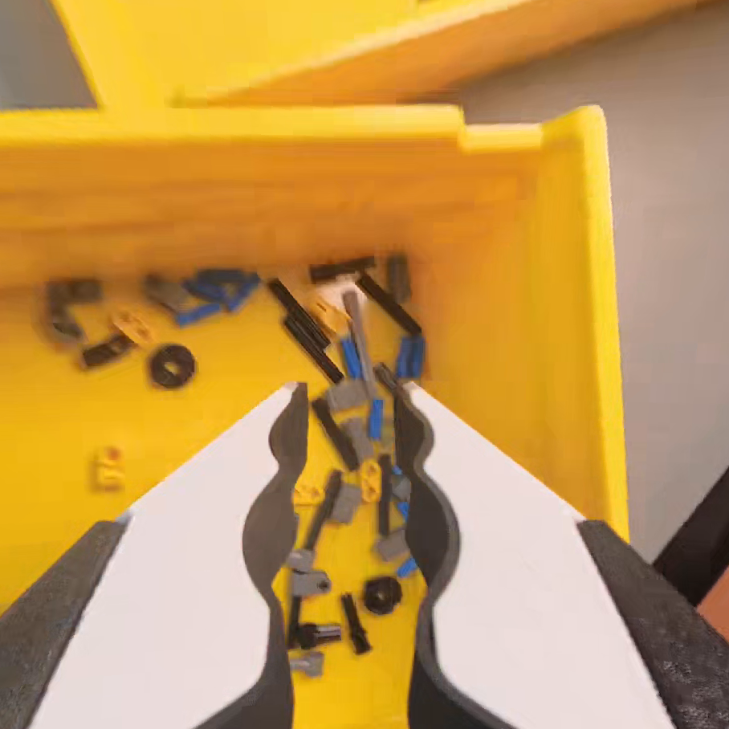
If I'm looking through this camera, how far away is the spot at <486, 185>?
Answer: 18.7 cm
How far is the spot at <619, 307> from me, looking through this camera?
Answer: 27.4 cm
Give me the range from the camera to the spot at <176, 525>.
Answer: 9.1 cm
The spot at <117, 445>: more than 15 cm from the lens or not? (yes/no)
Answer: yes
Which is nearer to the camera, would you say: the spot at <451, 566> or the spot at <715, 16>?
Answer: the spot at <451, 566>
